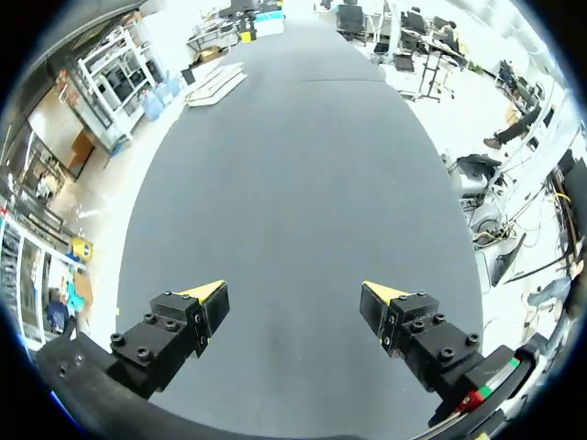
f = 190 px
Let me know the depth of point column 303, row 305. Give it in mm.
Depth: 233mm.
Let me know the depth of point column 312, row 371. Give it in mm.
Depth: 192mm.
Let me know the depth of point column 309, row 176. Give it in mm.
Depth: 316mm.
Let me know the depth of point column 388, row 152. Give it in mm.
Depth: 318mm.
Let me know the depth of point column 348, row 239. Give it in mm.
Depth: 262mm.
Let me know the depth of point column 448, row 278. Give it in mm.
Depth: 211mm.
